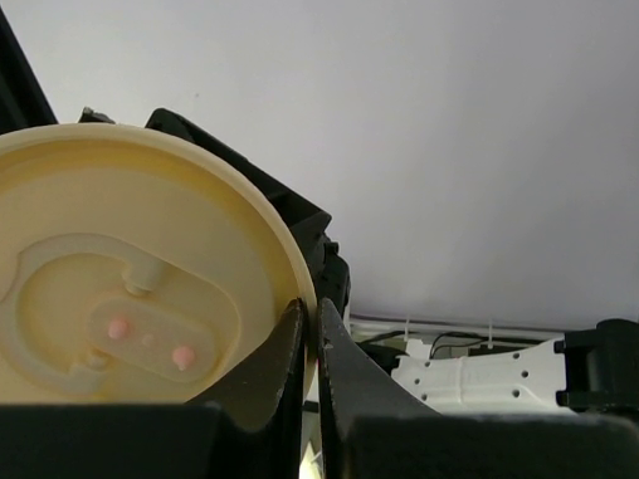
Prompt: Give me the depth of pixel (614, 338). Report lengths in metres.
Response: 0.411 m

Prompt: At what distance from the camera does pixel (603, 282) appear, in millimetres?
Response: 722 mm

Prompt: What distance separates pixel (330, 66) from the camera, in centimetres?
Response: 64.1 cm

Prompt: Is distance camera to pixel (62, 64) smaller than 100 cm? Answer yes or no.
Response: yes

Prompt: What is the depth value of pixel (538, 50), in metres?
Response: 0.564 m

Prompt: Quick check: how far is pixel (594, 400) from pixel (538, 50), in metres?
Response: 0.389 m

